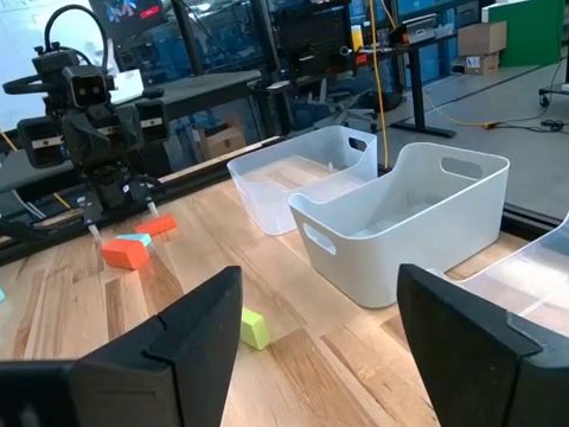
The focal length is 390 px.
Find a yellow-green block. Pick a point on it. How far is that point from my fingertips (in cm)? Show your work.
Where the fingertips would meet: at (325, 280), depth ≈ 10.9 cm
Yellow-green block: at (255, 336), depth ≈ 33.2 cm
Forward = object depth − fingertip depth = 33.2 − 10.9 = 22.3 cm
Right of the fingertips ≈ -3.9 cm
Down from the fingertips ≈ 8.6 cm
Straight-line distance = √(forward² + right² + down²) = √(22.3² + (-3.9)² + 8.6²) = 24.2 cm
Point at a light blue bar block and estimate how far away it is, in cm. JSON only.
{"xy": [142, 237], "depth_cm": 58.4}
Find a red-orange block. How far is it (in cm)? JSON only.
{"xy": [123, 253], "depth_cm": 52.7}
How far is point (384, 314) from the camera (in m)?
0.342
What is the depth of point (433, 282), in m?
0.091
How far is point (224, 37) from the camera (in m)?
3.365
